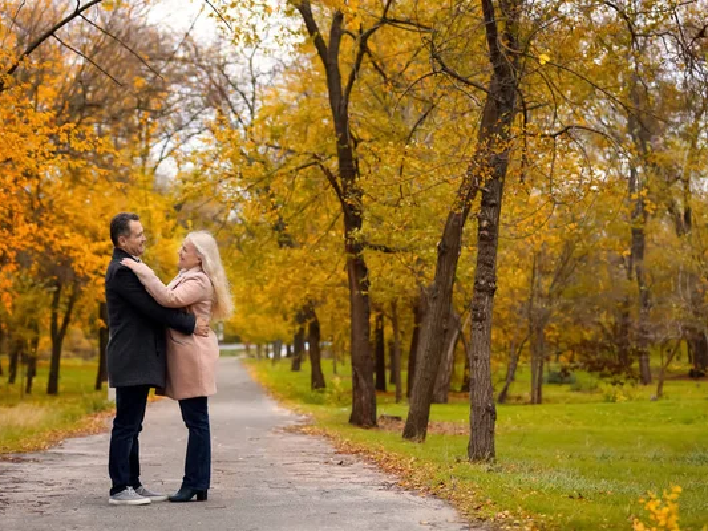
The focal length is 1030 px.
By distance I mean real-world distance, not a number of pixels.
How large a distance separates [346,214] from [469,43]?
26.3ft

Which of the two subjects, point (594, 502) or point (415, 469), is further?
point (415, 469)

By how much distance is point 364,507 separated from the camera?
7.31 m

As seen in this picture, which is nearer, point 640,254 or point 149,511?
point 149,511

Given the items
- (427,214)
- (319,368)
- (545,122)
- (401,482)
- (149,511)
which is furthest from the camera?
(319,368)

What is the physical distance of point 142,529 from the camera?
6397 mm

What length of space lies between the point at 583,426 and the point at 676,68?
1590 centimetres

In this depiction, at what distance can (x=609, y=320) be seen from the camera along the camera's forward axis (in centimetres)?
4593

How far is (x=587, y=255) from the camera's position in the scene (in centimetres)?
3687

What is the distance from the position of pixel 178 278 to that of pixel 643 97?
22.5 ft

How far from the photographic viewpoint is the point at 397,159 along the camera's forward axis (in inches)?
558

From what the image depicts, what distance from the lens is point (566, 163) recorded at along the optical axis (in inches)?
617

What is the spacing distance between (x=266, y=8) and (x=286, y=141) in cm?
1020

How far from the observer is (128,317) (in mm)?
7391

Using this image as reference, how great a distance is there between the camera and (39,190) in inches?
948

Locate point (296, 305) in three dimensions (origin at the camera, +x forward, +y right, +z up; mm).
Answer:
(34144, -1900, -1347)

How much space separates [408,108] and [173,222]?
18.5ft

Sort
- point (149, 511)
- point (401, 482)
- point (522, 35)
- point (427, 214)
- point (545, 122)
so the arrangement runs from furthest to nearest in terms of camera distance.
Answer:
point (427, 214) → point (545, 122) → point (522, 35) → point (401, 482) → point (149, 511)

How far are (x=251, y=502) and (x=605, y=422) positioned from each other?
20593mm

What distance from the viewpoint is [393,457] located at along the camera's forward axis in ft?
39.2

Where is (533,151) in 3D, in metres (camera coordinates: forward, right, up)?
(12.40, 2.16, 1.37)

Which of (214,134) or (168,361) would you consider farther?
(214,134)

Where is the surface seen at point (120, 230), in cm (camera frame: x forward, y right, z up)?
(748, -171, 26)
